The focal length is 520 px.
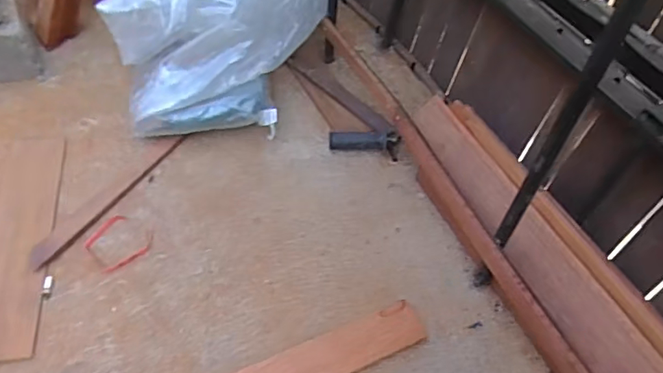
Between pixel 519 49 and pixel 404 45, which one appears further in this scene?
pixel 404 45

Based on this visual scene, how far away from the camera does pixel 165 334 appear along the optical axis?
2.383 ft

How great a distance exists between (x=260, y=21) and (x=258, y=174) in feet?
0.887

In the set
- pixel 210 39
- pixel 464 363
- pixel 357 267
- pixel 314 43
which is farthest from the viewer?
pixel 314 43

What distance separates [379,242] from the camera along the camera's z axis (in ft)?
2.778

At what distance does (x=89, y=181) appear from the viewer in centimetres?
89.5

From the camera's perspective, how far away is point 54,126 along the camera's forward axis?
3.220 feet

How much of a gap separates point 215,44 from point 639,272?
0.786 metres

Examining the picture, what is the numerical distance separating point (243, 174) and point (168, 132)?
15.2 cm

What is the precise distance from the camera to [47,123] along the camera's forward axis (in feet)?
3.221

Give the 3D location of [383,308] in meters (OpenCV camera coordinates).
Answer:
(0.077, 0.181, 0.765)

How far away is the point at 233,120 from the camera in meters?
0.936

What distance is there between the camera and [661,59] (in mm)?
714

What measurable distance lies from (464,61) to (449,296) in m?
0.516

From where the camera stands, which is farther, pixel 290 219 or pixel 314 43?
pixel 314 43

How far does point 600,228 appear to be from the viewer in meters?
0.803

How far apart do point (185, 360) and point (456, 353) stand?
0.374m

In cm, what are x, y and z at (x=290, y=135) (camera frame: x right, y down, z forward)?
(-7.8, -9.8, 99.8)

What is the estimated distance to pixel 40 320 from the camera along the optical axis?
0.729 m

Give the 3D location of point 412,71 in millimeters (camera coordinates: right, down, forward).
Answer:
(187, -264, 1169)

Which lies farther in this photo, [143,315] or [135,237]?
[135,237]

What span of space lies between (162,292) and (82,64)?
1.950 feet

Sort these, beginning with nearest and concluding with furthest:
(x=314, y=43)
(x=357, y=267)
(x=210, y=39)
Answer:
(x=357, y=267) < (x=210, y=39) < (x=314, y=43)
